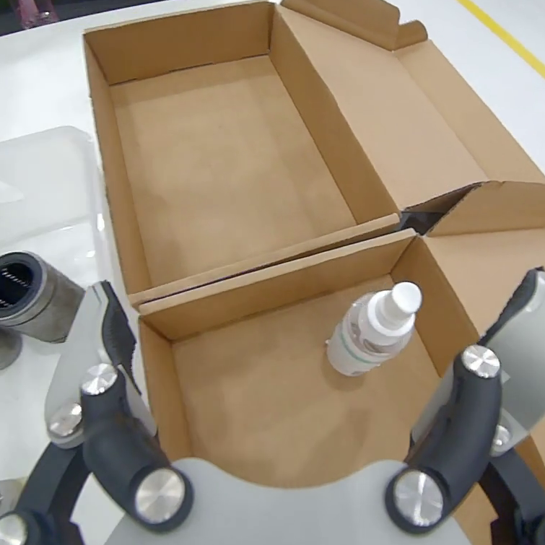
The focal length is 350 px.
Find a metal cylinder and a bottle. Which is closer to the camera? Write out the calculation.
Metal cylinder: pixel (17, 286), depth ≈ 25.5 cm
Bottle: pixel (371, 341), depth ≈ 19.4 cm
Comparison: 19.4 < 25.5
Answer: bottle
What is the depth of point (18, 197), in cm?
28.3
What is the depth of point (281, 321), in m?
0.300
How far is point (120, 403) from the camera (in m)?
0.079
